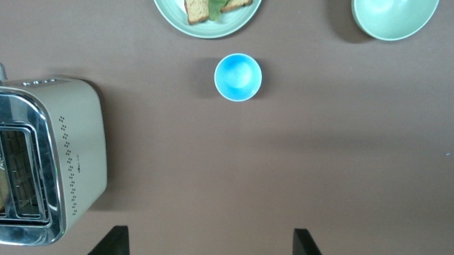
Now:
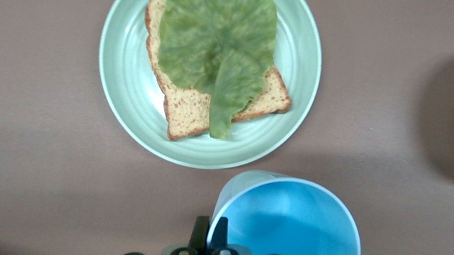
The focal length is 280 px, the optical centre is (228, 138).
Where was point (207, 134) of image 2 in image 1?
[208, 20]
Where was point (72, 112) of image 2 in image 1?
[134, 12]
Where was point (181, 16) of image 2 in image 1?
out of view
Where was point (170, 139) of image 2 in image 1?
[189, 24]
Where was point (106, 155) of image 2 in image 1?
[156, 36]
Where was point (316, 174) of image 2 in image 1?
[268, 40]
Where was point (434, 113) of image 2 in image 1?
[336, 0]
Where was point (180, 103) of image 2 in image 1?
[193, 3]
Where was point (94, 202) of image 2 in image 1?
[153, 62]
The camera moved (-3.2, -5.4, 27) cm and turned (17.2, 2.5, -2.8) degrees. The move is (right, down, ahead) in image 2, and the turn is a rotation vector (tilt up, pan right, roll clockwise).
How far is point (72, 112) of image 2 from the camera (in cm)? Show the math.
Match in image 1: (134, 12)
Lens distortion: small
Corrected for the turn = (134, 12) rotated by (-17.2, -2.5, 2.8) degrees = (133, 98)
Shift in x = 133 - 72 = 61 px
Pixels from centre = 133 - 228 = -95 px
Depth = (focal length · move right - pixels from centre · move ahead) / shift = (280 · (-3.2) - (-95) · 27) / 61 = (-896 - (-2565)) / 61 = 1669 / 61 = 27.4 cm
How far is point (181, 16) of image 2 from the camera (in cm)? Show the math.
Match in image 1: out of view, so can't triangulate
Estimated depth ≈ 24.2 cm
